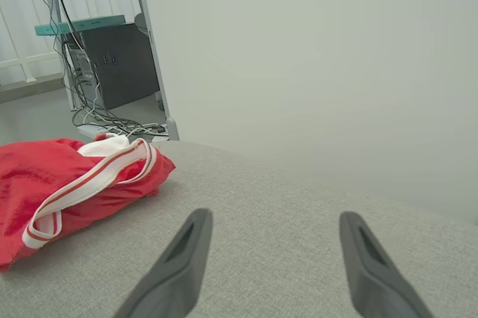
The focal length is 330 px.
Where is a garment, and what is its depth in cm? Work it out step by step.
Location: (36, 196)
Edge pixels: (9, 144), (57, 239)
Apparent span = √((57 - 9)² + (239 - 144)²) = 106 px
True span ≈ 10.1 cm
Depth = focal length × true span / apparent span = 330 × 10.1 / 106 = 31.4 cm
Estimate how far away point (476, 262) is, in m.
0.301
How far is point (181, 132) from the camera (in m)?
1.118
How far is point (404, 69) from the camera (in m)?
0.581
